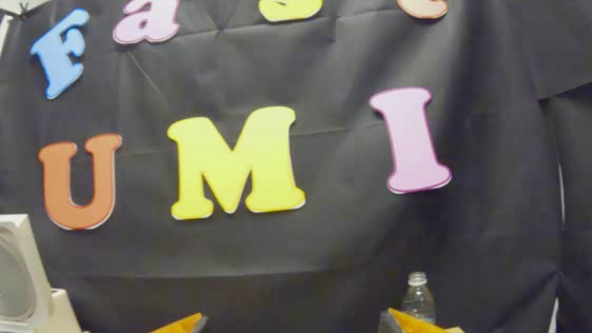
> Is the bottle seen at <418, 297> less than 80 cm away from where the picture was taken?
yes
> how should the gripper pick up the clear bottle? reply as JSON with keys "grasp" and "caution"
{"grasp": "close on the sides of the body and keep it upright", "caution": "use light force, thin clear walls could crush or slip"}
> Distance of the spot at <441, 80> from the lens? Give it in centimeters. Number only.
84.7
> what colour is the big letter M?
yellow
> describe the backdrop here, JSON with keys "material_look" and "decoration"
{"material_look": "dark, creased fabric-like sheet", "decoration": "large colourful cut-out letters"}
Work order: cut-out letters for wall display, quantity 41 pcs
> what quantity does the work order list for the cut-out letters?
The work order lists 41 pcs.
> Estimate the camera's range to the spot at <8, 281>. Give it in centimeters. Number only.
37.9
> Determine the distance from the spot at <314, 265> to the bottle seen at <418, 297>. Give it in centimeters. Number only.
33.5
